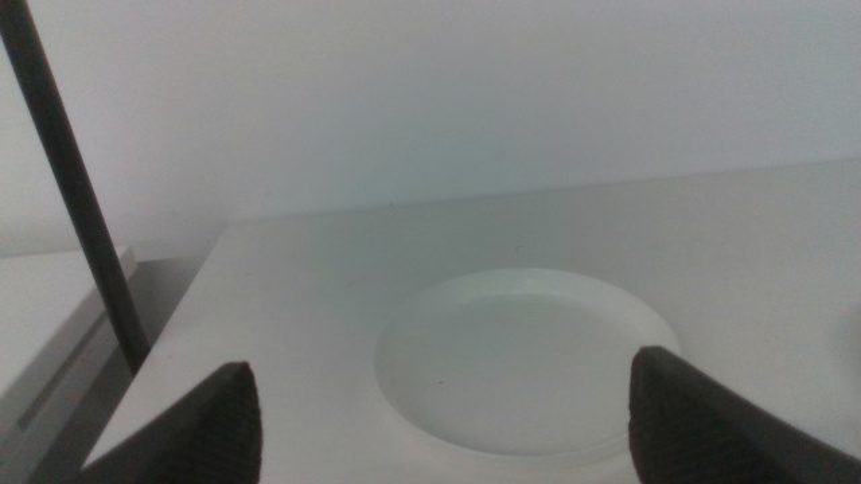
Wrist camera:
Report the distance the dark thin pole lies ahead of the fingertips along the gripper's heading.
(A) 13.6 centimetres
(B) 27.7 centimetres
B
As seen by the hand camera, should the hand move up or down to line up on the dark thin pole?
(A) up
(B) down
A
L/R offset to the dark thin pole from the tips?
(A) right: 24.1 centimetres
(B) left: 24.1 centimetres
B
